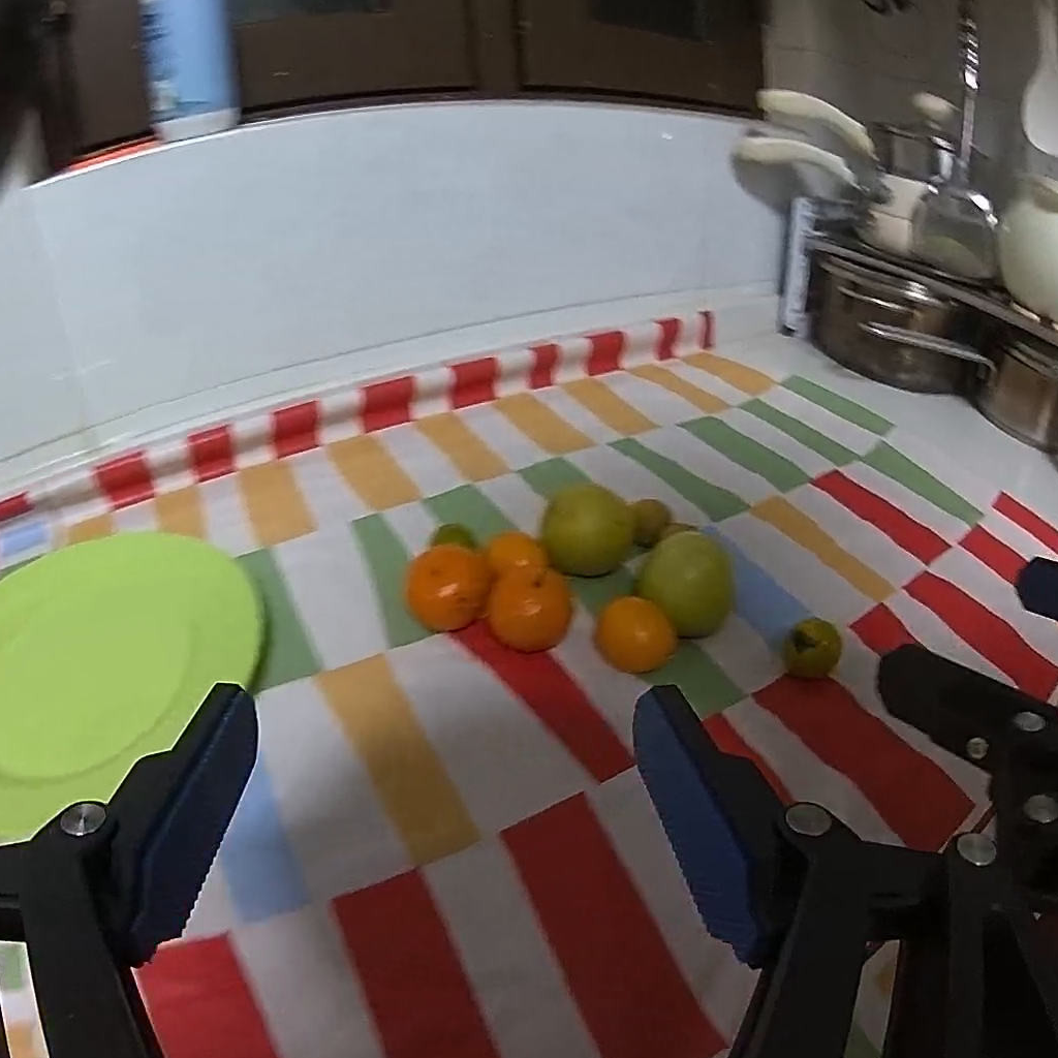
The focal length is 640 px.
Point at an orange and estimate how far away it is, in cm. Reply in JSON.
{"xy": [632, 634], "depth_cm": 26.7}
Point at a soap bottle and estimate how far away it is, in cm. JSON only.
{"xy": [184, 23], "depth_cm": 29.6}
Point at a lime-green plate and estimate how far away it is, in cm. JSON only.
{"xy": [81, 662], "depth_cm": 29.6}
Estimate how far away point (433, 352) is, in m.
0.501
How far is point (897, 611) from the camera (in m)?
0.284
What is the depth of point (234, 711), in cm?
10.2
